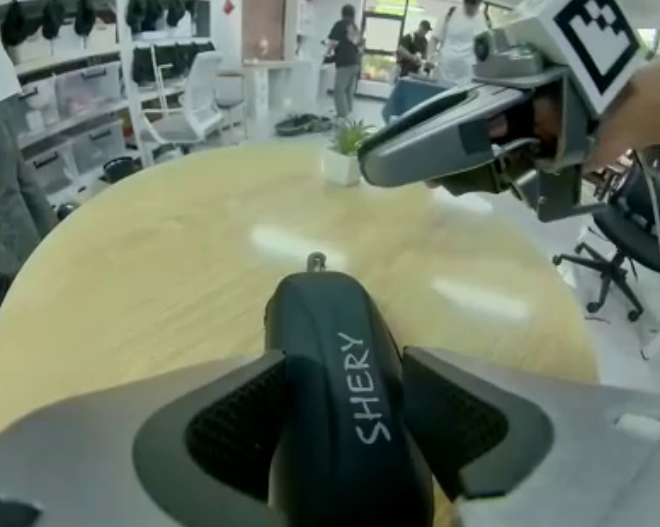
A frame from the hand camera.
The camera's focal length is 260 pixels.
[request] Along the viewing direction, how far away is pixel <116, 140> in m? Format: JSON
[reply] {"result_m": 1.56}
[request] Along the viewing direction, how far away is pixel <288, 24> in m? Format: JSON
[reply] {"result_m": 3.66}
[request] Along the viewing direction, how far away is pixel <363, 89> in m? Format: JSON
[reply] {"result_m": 5.34}
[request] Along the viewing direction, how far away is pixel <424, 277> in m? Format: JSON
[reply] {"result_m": 0.23}
